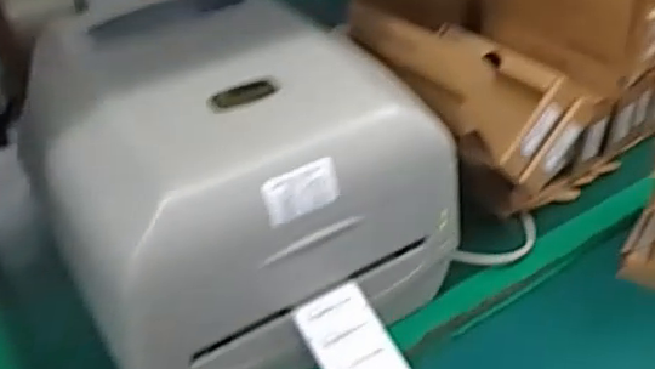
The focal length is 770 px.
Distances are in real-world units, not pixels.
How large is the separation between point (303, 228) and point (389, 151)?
6.5 cm

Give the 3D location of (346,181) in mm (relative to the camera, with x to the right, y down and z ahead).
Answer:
(11, -2, 430)

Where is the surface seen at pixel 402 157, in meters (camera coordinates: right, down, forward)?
(0.044, -0.016, 0.445)

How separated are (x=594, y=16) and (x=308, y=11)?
31.4 cm

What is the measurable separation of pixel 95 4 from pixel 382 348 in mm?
366

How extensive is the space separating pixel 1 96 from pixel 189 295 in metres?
0.408

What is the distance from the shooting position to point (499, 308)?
57.0 cm

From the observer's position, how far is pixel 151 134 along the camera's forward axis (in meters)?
0.412

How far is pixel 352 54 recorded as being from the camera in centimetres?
48.4

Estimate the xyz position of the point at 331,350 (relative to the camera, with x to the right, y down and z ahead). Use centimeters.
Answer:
(0.4, 9.7, 46.2)

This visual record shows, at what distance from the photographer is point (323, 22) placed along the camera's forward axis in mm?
774

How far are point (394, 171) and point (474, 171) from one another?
0.137m

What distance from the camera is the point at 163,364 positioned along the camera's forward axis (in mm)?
436

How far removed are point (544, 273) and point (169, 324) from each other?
0.298 metres

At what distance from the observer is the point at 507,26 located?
1.970 feet

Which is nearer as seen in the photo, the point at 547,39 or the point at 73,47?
the point at 73,47

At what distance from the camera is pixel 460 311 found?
55.7 cm

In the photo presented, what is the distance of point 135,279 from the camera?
0.387 metres

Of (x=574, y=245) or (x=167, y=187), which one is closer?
(x=167, y=187)

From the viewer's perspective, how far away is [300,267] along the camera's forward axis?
0.453 m

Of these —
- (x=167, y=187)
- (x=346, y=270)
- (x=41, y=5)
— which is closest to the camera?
(x=167, y=187)

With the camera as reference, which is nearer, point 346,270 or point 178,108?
point 178,108

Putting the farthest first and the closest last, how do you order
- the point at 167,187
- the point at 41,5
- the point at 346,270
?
the point at 41,5
the point at 346,270
the point at 167,187
